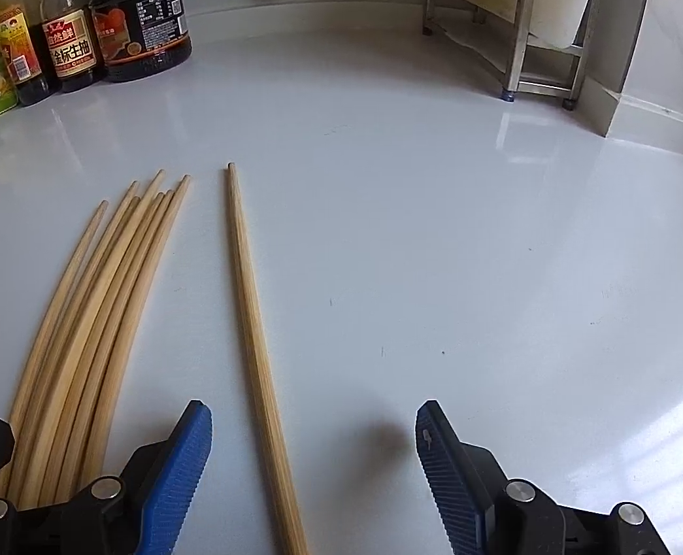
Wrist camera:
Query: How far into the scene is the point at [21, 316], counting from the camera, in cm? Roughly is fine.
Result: 15
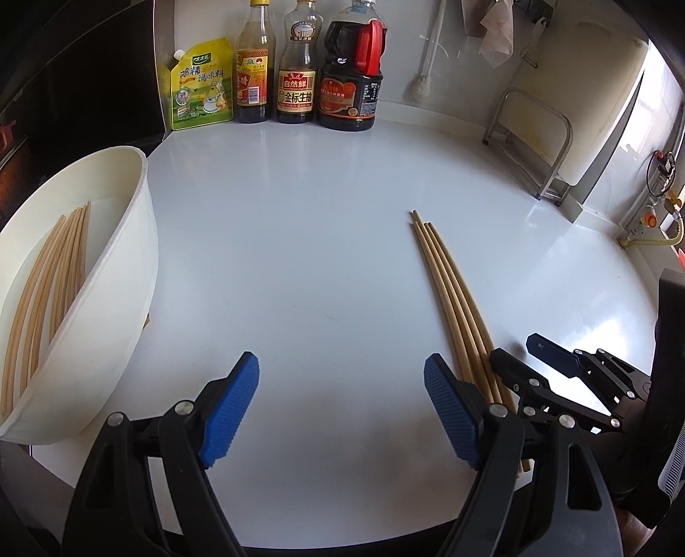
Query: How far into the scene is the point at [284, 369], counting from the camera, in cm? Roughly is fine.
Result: 15
